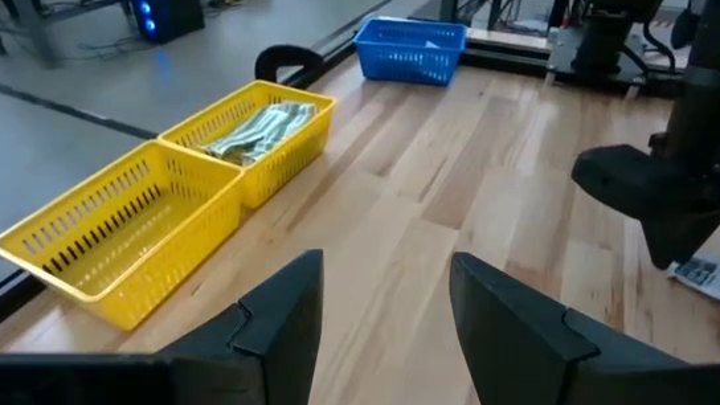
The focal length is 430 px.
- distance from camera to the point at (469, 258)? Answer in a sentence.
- In camera coordinates, the point at (469, 258) has a depth of 102 mm.
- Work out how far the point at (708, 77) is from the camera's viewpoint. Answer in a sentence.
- The point at (708, 77) lies at roughly 276 mm from the camera.
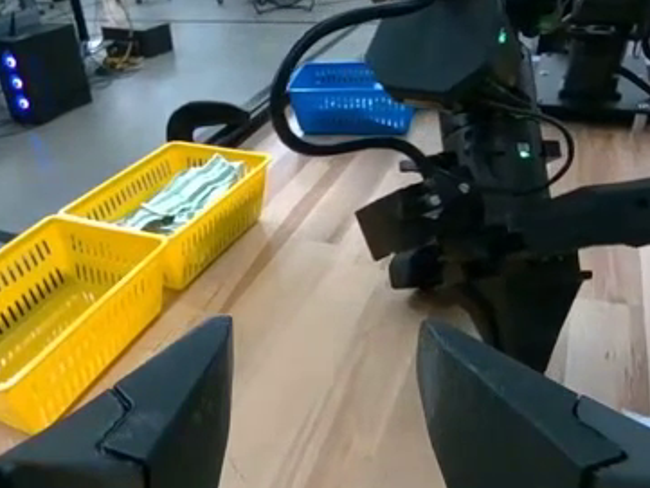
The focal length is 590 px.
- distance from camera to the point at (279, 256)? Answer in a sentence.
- In camera coordinates, the point at (279, 256) has a depth of 482 mm.
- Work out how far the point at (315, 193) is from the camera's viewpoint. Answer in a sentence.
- The point at (315, 193) lies at roughly 576 mm from the camera.
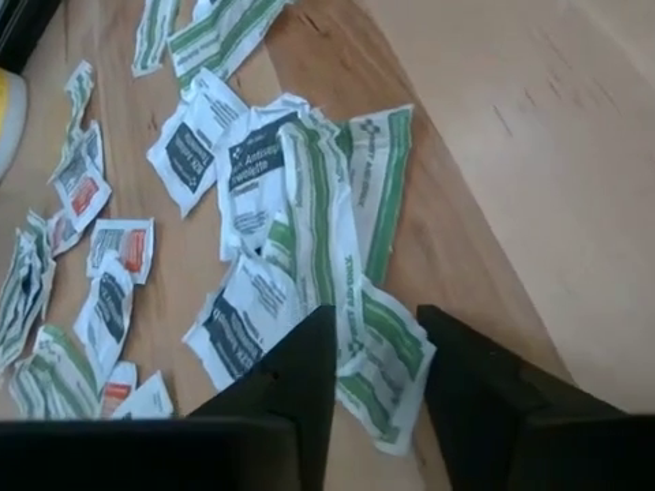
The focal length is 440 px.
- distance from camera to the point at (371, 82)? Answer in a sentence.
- In camera coordinates, the point at (371, 82) has a depth of 143 mm.
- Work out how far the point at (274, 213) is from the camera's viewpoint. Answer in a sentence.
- The point at (274, 213) lies at roughly 157 mm from the camera.
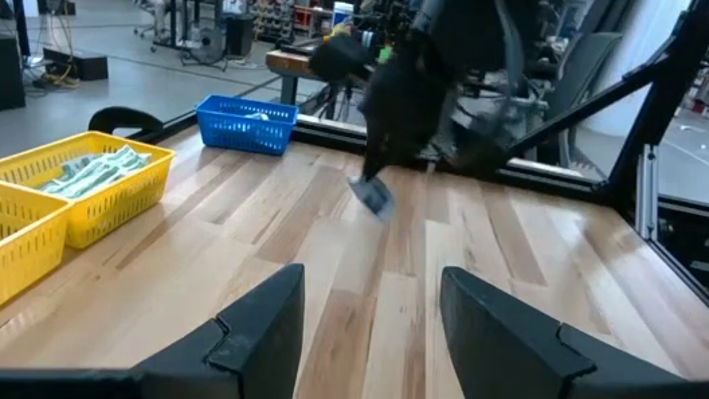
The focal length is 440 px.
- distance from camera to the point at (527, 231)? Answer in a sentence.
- In camera coordinates, the point at (527, 231) has a depth of 598 mm.
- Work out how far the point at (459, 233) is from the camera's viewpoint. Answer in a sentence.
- The point at (459, 233) lies at roughly 558 mm from the camera.
